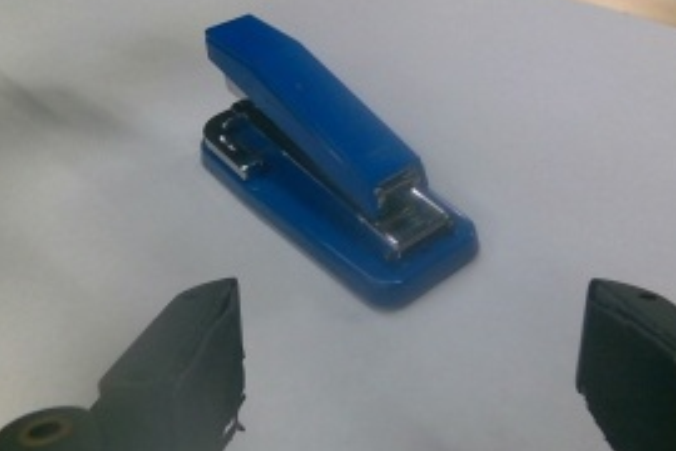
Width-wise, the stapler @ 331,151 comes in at 0.057 m.
